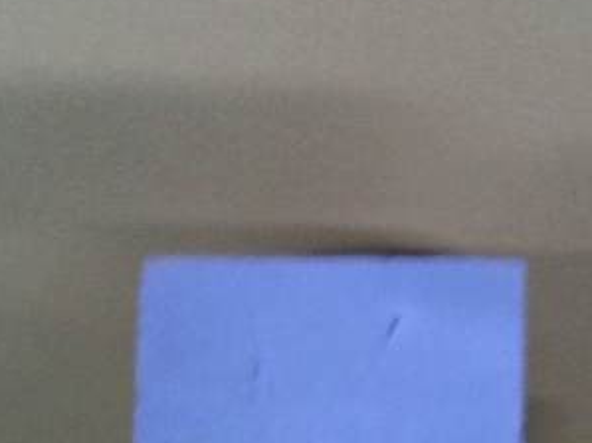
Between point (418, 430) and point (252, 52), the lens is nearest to point (418, 430).
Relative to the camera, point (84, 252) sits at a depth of 0.194 m.
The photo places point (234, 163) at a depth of 0.178 m.
